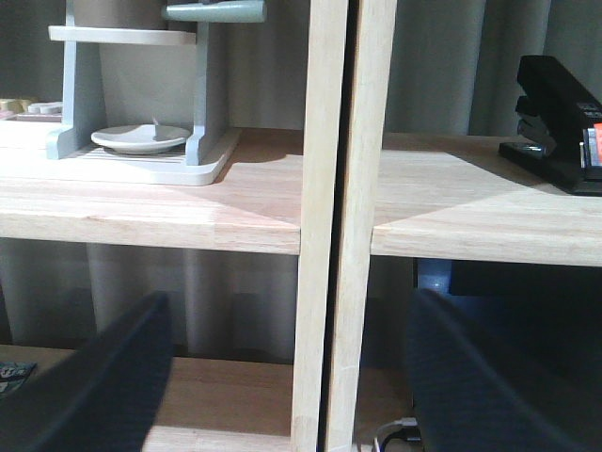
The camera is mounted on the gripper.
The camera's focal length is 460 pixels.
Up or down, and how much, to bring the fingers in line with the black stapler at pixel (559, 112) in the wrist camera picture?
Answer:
0.4 cm up.
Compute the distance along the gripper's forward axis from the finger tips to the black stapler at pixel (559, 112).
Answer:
Something like 27.6 cm.
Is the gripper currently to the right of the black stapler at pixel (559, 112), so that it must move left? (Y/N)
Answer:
N
